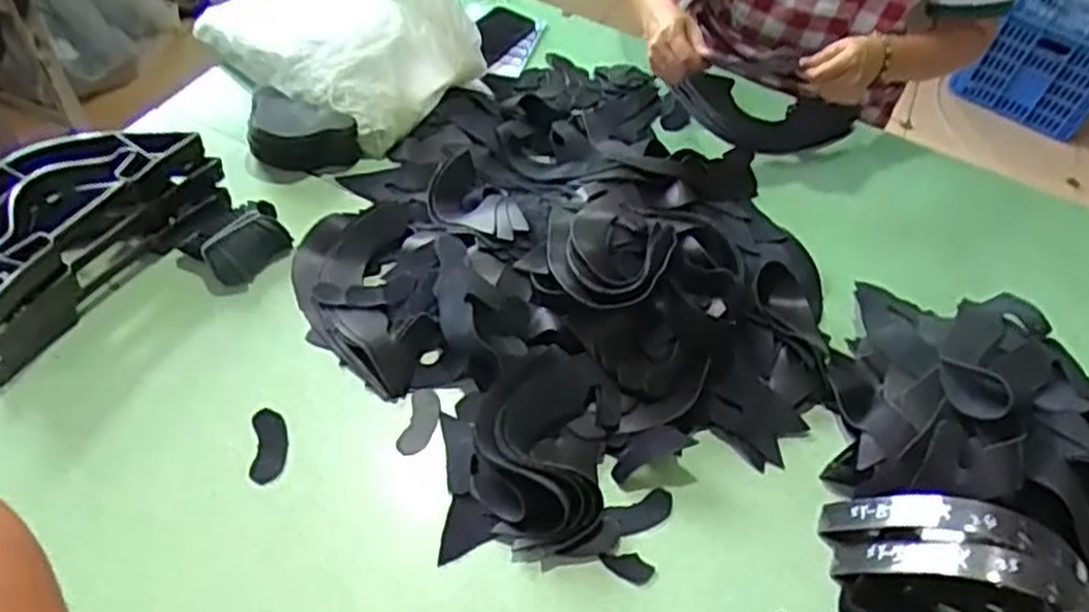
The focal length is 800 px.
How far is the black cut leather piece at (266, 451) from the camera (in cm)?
75.0
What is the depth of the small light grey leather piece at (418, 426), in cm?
78.5
